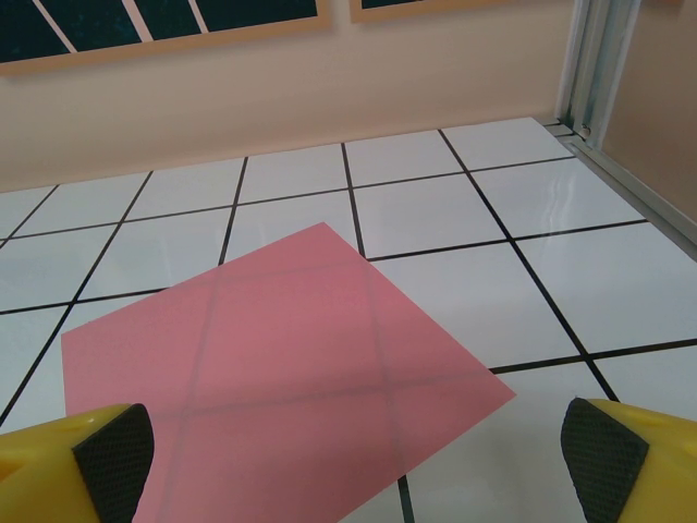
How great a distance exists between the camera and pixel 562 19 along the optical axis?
0.43 metres

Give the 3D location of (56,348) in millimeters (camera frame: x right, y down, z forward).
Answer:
(-178, 50, 260)

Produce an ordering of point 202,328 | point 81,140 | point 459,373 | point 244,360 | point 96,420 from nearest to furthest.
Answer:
point 96,420 < point 459,373 < point 244,360 < point 202,328 < point 81,140

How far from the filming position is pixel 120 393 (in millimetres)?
227

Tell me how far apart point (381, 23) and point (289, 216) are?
8.72 inches

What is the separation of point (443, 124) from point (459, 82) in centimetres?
4.5

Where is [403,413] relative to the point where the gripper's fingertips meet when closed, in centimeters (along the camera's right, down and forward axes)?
(2.4, 3.4, 10.7)

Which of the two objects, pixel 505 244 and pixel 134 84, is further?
pixel 134 84

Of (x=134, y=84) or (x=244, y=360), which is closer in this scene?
(x=244, y=360)

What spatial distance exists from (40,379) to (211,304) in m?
0.10

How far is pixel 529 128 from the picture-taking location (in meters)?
0.42

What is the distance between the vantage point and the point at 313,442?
194 mm

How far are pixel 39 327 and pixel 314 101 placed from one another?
321mm

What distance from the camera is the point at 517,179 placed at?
0.35m

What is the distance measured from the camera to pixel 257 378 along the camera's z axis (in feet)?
0.74

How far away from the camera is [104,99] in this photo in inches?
17.03

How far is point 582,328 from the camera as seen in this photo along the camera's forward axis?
0.744 feet

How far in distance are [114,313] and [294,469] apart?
0.554 feet

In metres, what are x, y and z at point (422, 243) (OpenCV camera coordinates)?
(0.051, -0.016, 0.298)

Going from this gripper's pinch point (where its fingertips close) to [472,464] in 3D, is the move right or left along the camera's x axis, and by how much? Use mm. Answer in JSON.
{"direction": "right", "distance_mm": 50}

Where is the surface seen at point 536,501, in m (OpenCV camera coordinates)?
(0.073, 0.091, 0.165)

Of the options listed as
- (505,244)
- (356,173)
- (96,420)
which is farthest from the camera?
(356,173)

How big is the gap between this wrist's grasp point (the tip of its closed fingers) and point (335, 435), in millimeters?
112

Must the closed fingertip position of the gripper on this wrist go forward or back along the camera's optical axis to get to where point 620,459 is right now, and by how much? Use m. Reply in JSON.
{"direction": "back", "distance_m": 0.018}

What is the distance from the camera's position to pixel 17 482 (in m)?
0.06

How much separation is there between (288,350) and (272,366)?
0.01 meters

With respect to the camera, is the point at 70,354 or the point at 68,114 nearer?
the point at 70,354
